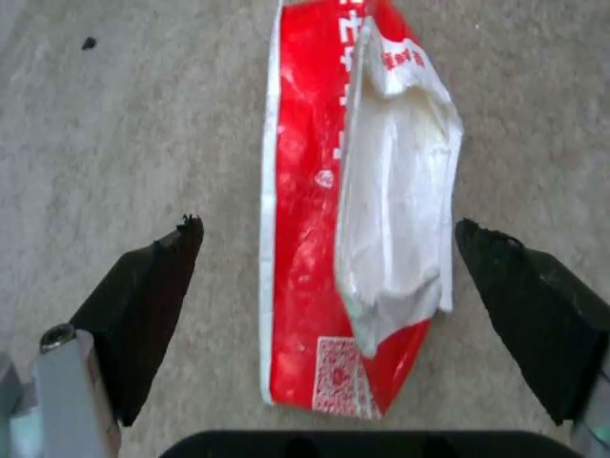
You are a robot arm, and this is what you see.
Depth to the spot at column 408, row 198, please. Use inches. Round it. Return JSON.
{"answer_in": 5}

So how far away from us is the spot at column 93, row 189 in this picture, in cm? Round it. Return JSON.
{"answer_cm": 21}

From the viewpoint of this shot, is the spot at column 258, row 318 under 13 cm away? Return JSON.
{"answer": false}

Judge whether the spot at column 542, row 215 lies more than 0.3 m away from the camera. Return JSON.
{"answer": false}

